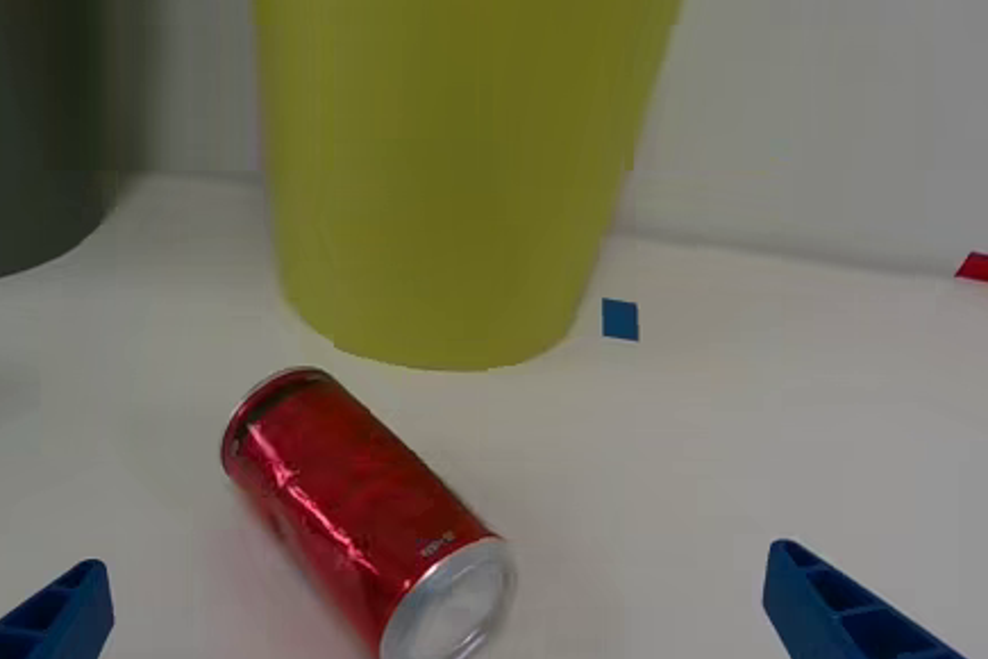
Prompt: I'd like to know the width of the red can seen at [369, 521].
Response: 5.1 cm

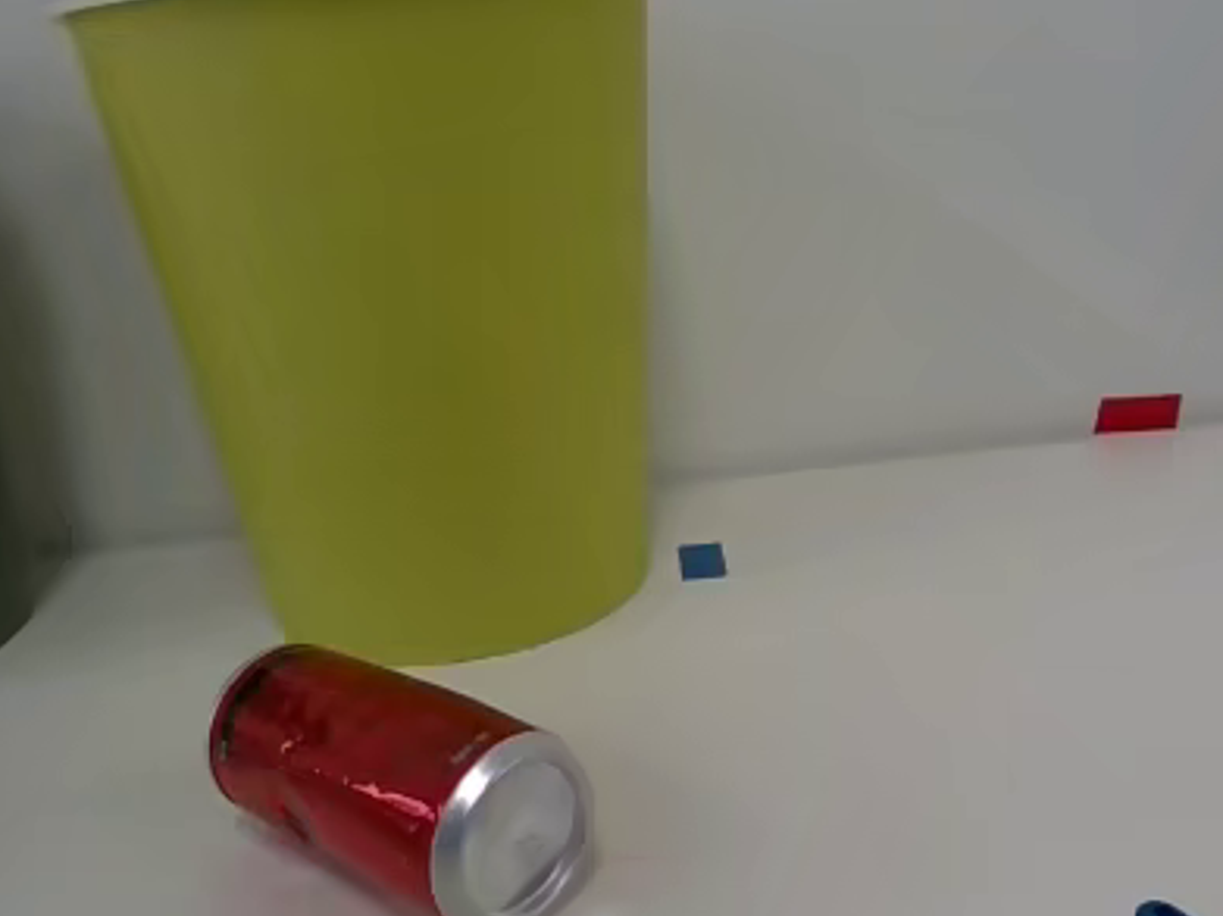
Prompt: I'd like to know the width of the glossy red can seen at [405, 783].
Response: 5.4 cm

